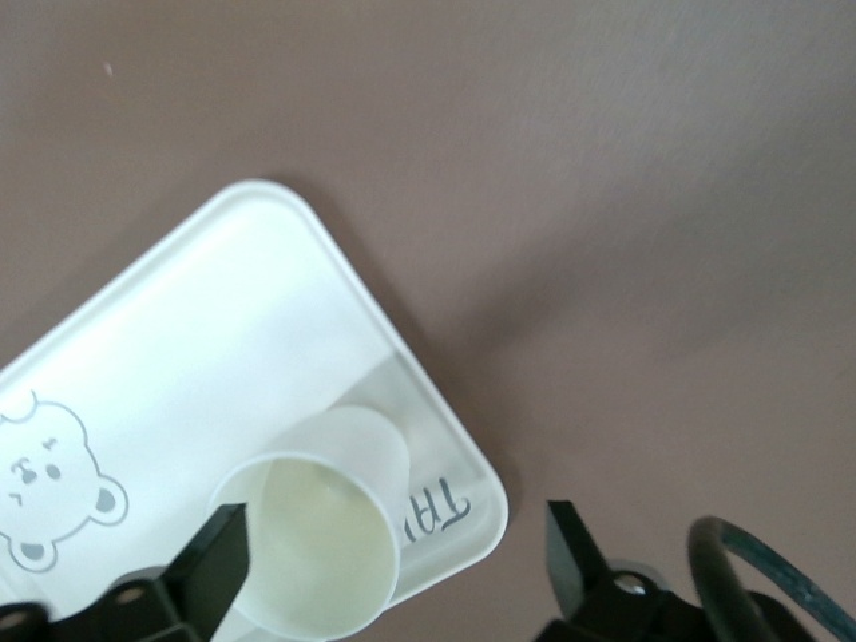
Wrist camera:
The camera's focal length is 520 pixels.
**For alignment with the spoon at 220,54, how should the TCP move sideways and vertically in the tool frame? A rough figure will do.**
Spoon not visible.

